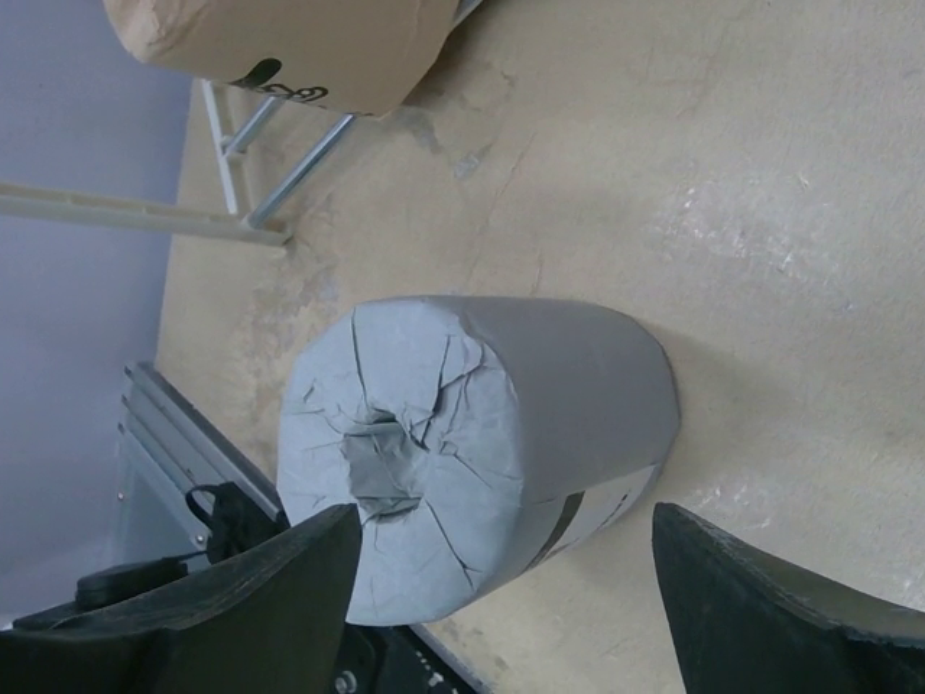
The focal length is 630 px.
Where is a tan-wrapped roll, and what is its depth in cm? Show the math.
Pixel: (336, 54)
Opposite edges: (136, 57), (435, 57)
Size in pixels = 435 - 136 = 299 px
Real size: about 12.2 cm
Distance from the camera = focal length * real size / size in pixels = 630 * 12.2 / 299 = 25.7 cm
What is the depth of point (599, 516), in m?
0.224
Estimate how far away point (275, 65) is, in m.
0.248
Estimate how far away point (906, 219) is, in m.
0.201
